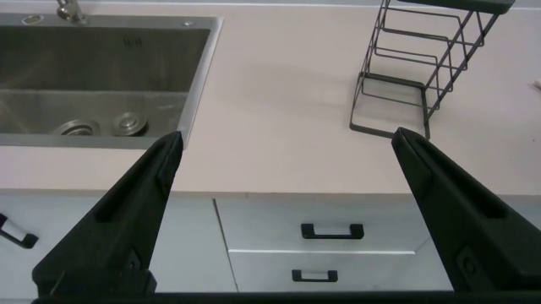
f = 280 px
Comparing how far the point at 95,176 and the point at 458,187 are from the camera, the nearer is the point at 458,187.
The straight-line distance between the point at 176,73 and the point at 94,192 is 42.1 centimetres.
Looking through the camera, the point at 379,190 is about 33.6 centimetres away.
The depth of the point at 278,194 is 33.5 centimetres.
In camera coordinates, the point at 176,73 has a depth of 67.4 centimetres.
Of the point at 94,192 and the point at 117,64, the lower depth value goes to the point at 94,192.
